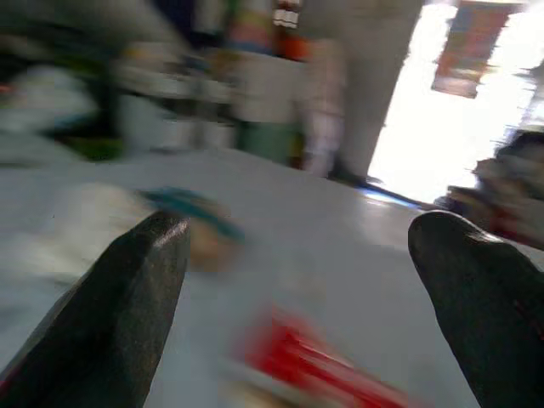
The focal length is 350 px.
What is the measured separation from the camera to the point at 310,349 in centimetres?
20.5

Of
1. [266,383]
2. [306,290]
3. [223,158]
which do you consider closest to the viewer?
[266,383]

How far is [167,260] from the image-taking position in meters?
0.083

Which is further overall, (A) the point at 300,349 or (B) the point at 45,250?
(B) the point at 45,250

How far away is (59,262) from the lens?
25.8 centimetres

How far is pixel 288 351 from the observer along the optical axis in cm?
20.2

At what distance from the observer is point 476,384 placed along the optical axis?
7.4 centimetres

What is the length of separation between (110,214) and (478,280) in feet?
0.880

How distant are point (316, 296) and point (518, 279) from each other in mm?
253

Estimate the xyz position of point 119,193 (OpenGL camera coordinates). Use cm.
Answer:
(-13.4, 0.7, -30.8)

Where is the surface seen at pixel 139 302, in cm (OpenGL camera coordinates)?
(-2.5, -1.9, -6.6)

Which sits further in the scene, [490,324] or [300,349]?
[300,349]

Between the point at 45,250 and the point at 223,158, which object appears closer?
the point at 45,250

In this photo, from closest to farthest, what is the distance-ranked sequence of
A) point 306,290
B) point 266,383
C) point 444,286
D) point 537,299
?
point 537,299
point 444,286
point 266,383
point 306,290

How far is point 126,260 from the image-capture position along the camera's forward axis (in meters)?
0.070

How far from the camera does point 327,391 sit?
0.183 meters

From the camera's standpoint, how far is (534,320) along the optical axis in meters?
0.060

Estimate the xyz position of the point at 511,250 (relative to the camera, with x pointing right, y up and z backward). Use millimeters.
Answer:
(51, -10, -73)

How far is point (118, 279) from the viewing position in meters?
0.065

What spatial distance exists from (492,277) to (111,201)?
0.286 metres

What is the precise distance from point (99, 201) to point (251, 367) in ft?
0.612

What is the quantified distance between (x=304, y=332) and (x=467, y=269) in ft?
0.522

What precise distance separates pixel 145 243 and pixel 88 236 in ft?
0.730
